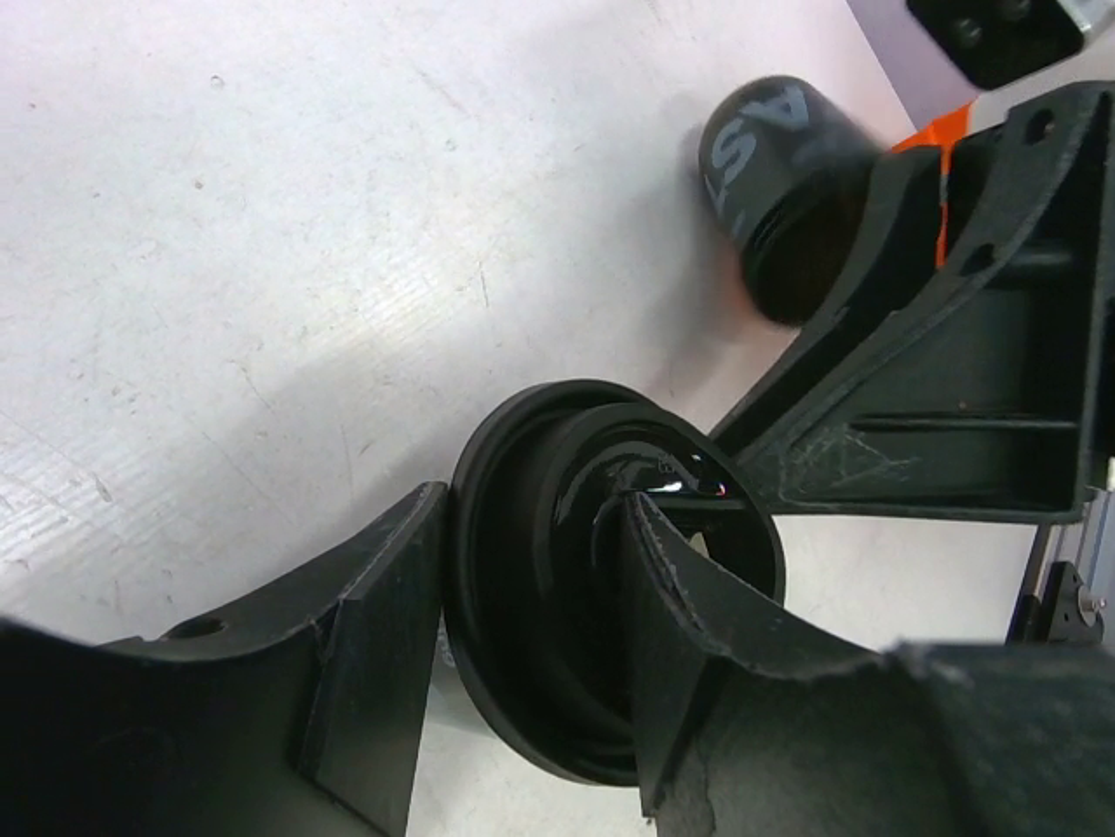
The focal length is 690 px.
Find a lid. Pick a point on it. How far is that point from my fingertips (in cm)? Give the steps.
Where the fingertips would meet: at (530, 505), depth: about 14.9 cm
Lid: at (558, 428), depth: about 15.1 cm
Ahead = object depth - fingertip depth = 15.1 - 14.9 = 0.2 cm
Right of the fingertips: about 0.6 cm
Down from the fingertips: about -1.7 cm
Straight-line distance = sqrt(ahead^2 + right^2 + down^2) = sqrt(0.2^2 + 0.6^2 + (-1.7)^2) = 1.8 cm
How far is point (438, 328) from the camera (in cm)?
24.3
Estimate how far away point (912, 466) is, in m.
0.167
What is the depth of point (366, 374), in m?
0.224
